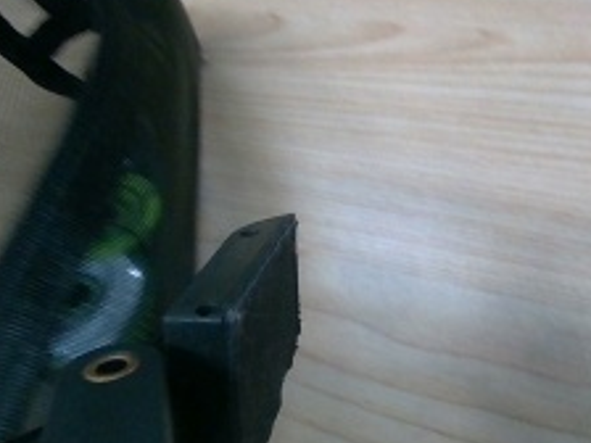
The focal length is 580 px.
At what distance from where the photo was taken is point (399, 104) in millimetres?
190

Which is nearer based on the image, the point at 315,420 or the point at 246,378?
the point at 246,378

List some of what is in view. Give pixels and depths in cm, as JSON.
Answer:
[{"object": "pouch", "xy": [85, 206], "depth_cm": 13.7}]

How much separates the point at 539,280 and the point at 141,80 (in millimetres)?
116

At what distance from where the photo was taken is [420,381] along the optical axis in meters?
0.143

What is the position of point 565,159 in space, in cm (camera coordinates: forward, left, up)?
(15.9, -8.0, 1.8)

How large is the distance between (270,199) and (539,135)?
3.41 inches

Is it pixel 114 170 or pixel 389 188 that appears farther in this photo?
pixel 389 188

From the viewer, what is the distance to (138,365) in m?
0.071

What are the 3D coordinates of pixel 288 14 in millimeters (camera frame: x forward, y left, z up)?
(231, 2, 82)

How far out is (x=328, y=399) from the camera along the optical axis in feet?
0.490

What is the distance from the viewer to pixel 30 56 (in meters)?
0.222

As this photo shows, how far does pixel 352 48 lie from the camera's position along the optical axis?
8.30 inches

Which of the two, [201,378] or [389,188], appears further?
[389,188]

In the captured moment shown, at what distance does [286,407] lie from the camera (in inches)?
6.00

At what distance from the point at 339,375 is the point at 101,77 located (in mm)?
94

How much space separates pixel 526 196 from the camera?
158mm

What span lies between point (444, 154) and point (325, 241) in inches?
1.80
